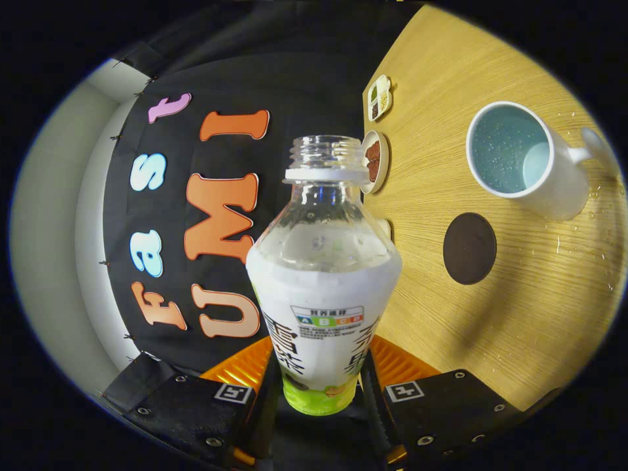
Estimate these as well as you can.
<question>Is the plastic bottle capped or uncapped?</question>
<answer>Uncapped</answer>
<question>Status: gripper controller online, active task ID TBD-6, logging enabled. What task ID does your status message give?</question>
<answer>The active task ID is TBD-6.</answer>
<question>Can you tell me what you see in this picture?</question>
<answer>A gripper holds a plastic bottle with a white and green label in front of a wooden table with a white mug and a dark round coaster, beside a black cloth with colourful letters spelling "Fast UMI".</answer>
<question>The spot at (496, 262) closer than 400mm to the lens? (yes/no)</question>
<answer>Yes.</answer>
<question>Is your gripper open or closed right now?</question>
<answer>Closed around a bottle</answer>
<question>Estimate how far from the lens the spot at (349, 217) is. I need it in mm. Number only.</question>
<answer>76</answer>
